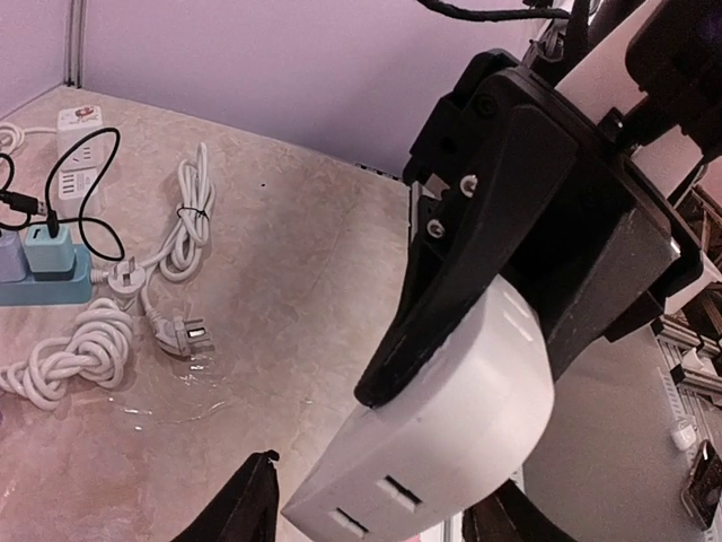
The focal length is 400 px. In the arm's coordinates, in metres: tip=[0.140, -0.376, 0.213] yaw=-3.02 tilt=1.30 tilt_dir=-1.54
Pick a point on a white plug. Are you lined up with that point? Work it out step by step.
White plug: at (126, 279)
Spot straight below the gripper: below the picture
Error right in the picture ~ -0.155 m
Error up in the picture ~ 0.178 m
Picture right, in the arm's axes = (cos(yaw), sin(yaw)) = (cos(-3.02), sin(-3.02)) = (-0.993, -0.121)
Picture up, in the arm's axes = (-sin(yaw), cos(yaw)) = (0.121, -0.993)
Move = error right * picture right + error up * picture up = -0.155 * (-0.993, -0.121) + 0.178 * (0.121, -0.993) = (0.175, -0.158) m
Target = tip + move = (0.140, -0.376) + (0.175, -0.158) = (0.315, -0.534) m
Length of the move = sqrt(0.175**2 + (-0.158)**2) = 0.236 m
Lined up (within 0.02 m)? 0.236 >= 0.02, so no
